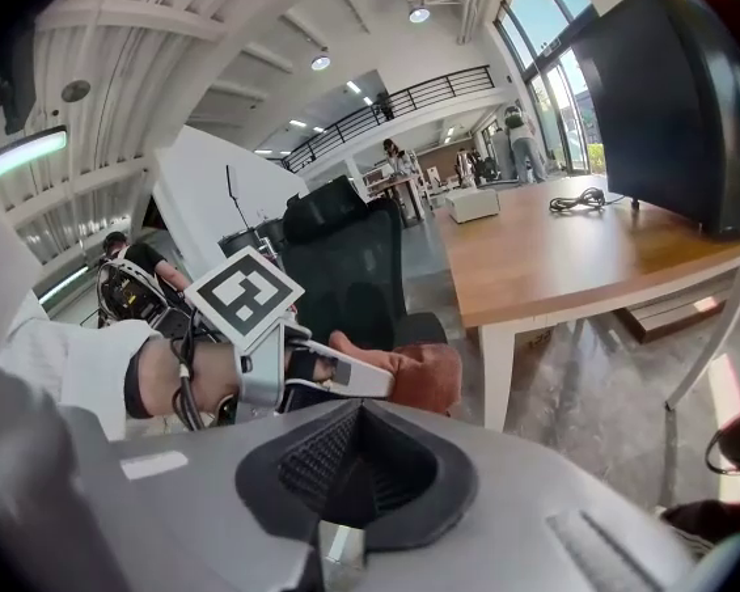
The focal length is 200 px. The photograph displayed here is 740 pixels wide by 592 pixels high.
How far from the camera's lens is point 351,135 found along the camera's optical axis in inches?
209.80

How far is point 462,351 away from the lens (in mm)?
1073

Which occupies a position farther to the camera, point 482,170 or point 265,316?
point 482,170

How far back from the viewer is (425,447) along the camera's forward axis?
0.060 m

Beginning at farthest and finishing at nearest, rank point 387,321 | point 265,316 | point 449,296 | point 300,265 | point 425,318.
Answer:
point 449,296
point 300,265
point 387,321
point 425,318
point 265,316

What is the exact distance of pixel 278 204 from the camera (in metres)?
3.753

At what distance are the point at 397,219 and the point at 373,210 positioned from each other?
92 mm

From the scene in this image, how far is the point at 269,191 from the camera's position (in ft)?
11.914

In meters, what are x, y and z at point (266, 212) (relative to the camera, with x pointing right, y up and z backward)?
(-1.933, 1.576, -3.318)

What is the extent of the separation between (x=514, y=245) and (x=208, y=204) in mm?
3278

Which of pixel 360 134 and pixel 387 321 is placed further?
pixel 360 134

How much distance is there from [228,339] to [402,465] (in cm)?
11.9

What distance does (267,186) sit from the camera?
363.6 cm

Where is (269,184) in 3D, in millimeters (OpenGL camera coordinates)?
(-2184, 2461, -3722)

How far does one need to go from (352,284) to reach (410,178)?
3212mm

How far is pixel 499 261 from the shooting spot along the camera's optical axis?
31.5 centimetres

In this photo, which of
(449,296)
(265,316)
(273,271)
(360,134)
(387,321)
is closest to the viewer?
(265,316)

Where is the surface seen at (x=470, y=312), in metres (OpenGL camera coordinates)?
(0.130, -0.020, -0.238)

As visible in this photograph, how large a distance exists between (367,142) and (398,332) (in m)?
6.792

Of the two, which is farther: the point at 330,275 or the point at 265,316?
the point at 330,275

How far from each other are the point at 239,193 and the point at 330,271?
2474 mm

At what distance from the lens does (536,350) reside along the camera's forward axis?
2.830 feet

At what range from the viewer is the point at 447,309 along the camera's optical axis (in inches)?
56.60
